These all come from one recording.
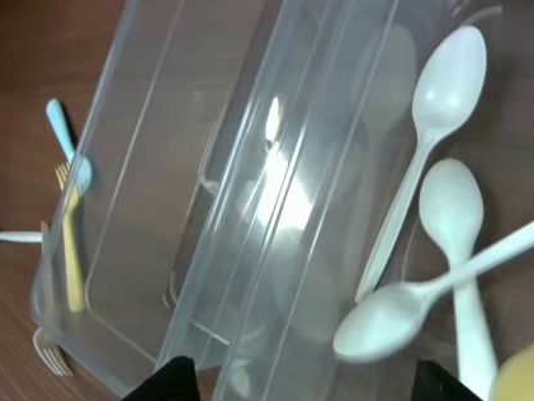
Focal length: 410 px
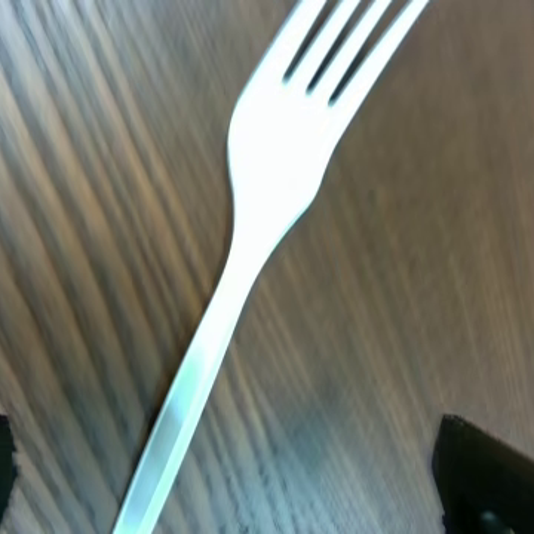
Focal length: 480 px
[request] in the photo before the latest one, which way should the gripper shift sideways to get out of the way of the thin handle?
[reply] Left
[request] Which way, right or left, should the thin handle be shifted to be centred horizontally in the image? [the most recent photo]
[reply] Right
